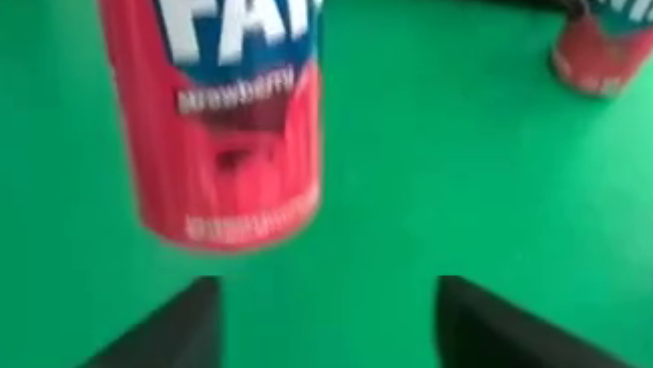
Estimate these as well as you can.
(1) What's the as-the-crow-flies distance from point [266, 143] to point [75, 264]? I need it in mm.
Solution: Approx. 219 millimetres
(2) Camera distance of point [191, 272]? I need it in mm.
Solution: Approx. 365 millimetres
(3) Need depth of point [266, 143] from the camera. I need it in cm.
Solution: Approx. 18.2 centimetres
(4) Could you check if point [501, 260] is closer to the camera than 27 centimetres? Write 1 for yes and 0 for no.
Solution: 0
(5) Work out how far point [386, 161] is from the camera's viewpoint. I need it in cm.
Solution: Approx. 43.9 centimetres
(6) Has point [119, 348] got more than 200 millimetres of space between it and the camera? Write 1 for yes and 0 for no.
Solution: 0
